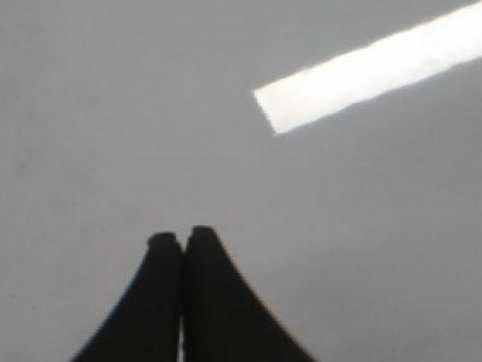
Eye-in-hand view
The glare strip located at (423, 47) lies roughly 0.188 m from the fingertips.
